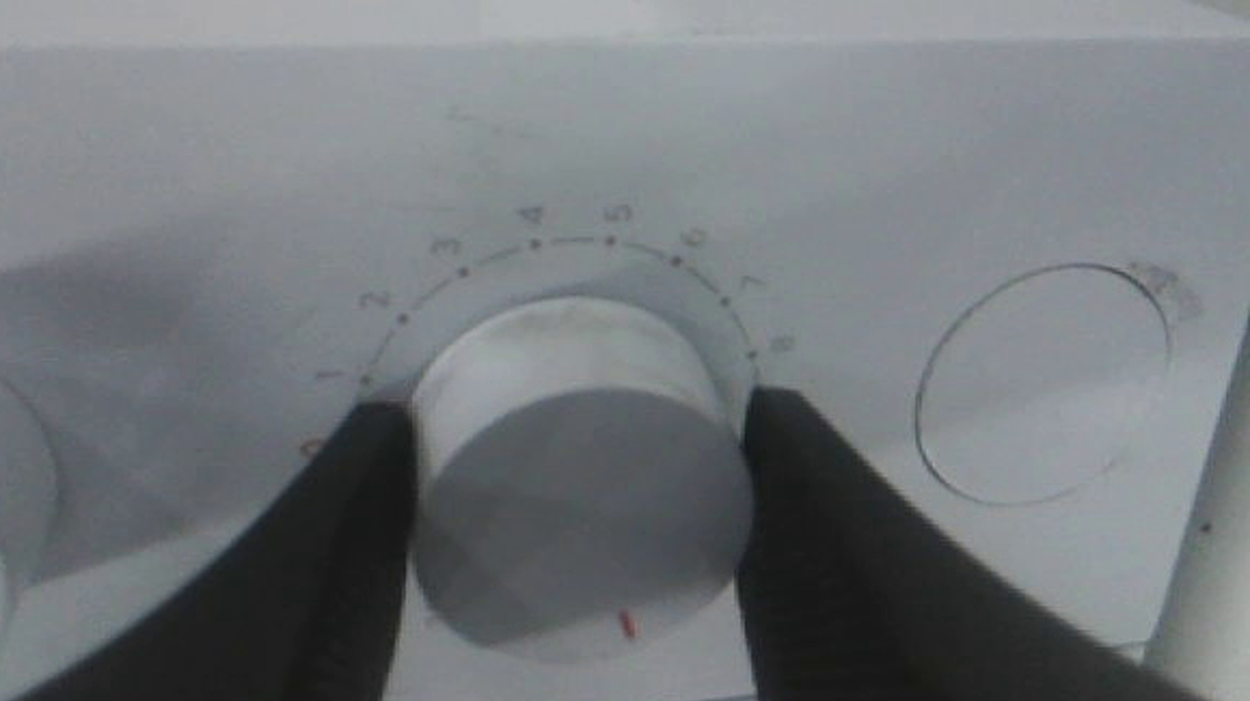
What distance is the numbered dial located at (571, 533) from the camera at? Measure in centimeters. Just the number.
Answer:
10.8
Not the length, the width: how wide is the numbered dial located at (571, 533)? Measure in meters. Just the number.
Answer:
0.032
